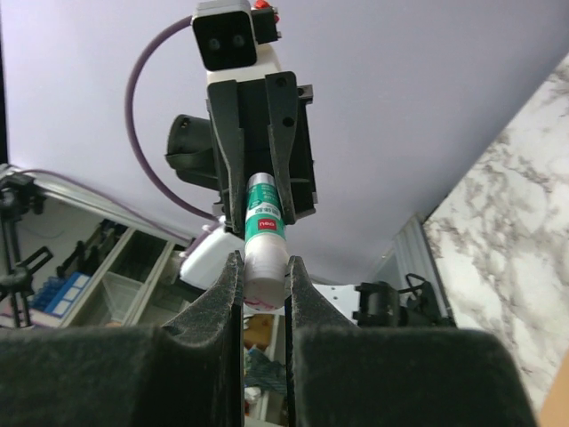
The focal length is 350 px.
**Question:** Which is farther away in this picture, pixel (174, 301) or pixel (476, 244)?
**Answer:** pixel (174, 301)

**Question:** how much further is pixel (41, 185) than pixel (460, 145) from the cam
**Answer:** 126 millimetres

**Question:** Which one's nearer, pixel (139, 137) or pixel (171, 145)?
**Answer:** pixel (171, 145)

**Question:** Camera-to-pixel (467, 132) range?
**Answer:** 668 millimetres

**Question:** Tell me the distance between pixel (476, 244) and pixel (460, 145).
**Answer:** 219 millimetres

